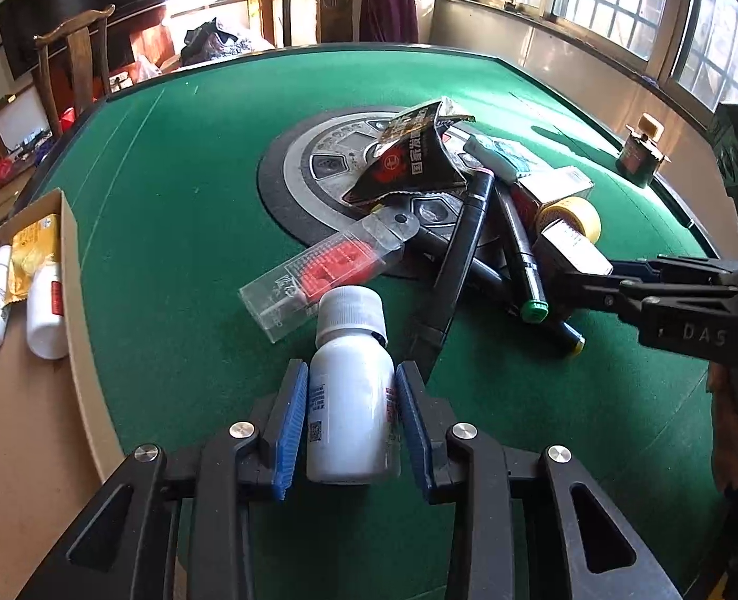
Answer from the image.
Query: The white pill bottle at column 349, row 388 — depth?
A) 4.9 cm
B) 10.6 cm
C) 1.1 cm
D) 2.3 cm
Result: B)
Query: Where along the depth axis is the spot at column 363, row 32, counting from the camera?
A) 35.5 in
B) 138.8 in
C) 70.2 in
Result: A)
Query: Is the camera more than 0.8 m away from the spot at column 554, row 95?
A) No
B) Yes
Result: A)
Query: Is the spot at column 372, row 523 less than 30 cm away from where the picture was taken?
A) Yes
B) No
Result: A)
